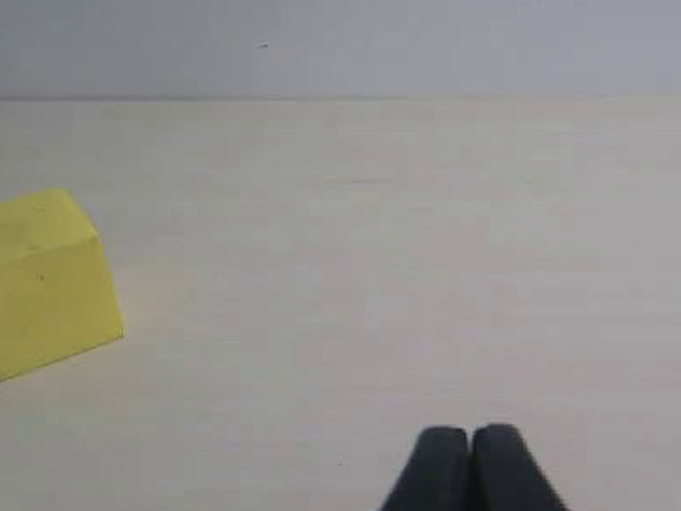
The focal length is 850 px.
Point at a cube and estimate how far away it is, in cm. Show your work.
Pixel: (28, 263)
Edge pixels: (6, 202), (62, 357)
Apparent span = sqrt((62 - 6)^2 + (357 - 202)^2) = 165 px
Physical span ≈ 7.9 cm
Distance = focal length * physical span / apparent span = 850 * 7.9 / 165 = 40.7 cm
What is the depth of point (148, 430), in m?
0.372
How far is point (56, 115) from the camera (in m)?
0.649
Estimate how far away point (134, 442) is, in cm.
36.6
